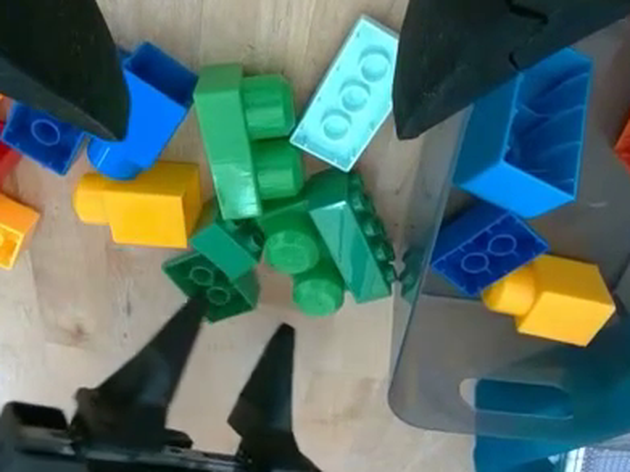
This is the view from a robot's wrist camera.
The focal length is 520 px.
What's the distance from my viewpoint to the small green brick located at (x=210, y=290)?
Around 11.2 in.
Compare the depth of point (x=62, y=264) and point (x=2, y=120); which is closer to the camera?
Point (x=2, y=120).
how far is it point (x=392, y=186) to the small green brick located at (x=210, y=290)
Around 4.4 in.
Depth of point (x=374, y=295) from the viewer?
Around 10.6 in.
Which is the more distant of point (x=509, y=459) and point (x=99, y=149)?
Point (x=509, y=459).
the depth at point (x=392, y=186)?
Around 10.4 in.
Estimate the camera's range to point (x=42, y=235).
Around 11.9 in.
